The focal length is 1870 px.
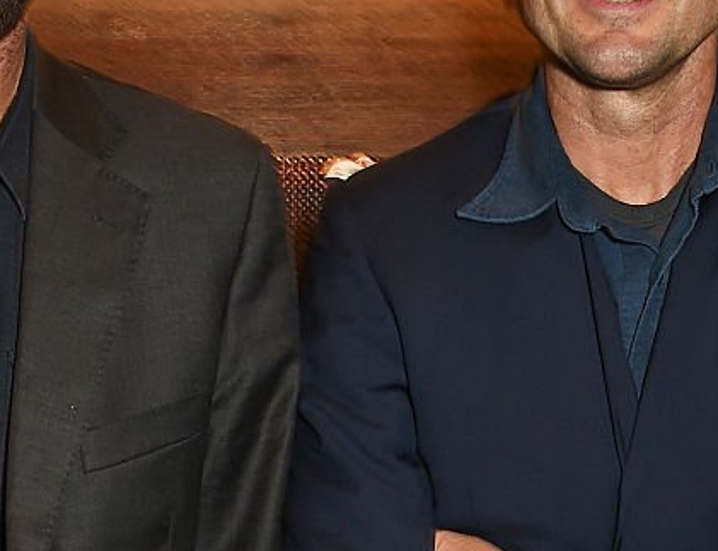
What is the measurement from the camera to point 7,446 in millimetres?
1793

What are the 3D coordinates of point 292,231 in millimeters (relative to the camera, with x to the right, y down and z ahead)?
(-90, -60, 2541)

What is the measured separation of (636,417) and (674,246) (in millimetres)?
199

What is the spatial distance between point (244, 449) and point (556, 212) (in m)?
0.41

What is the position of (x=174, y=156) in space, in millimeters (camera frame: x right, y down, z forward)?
(-194, -126, 1966)

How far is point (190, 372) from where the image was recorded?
1.89 meters

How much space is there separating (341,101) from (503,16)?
0.90 feet

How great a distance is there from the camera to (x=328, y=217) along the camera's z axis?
2.06 meters

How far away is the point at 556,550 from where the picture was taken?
6.25ft

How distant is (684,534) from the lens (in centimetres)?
189

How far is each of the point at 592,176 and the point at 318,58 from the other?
787mm

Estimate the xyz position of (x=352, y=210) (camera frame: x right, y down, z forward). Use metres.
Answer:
(-0.01, -0.07, 2.04)

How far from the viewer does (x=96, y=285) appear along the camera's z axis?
1855 millimetres

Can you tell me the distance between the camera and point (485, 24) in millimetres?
2765

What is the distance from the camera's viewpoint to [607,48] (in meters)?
1.95

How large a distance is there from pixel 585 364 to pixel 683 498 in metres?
0.16

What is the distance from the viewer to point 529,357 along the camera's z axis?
6.32ft

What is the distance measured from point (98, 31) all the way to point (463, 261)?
0.93 m
